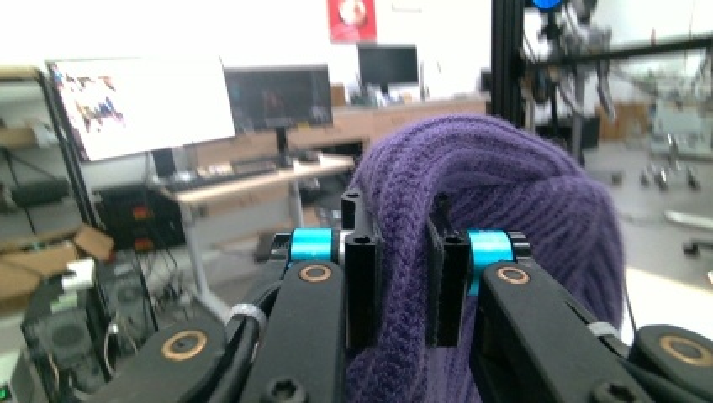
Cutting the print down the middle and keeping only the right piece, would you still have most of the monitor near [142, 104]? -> No
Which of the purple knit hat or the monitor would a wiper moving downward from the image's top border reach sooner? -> The monitor
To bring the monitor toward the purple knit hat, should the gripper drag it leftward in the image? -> No
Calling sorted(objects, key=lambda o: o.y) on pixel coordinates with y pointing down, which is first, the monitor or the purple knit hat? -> The monitor
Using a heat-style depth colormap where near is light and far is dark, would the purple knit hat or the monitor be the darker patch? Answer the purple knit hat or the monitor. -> The monitor
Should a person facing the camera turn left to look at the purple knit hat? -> Yes
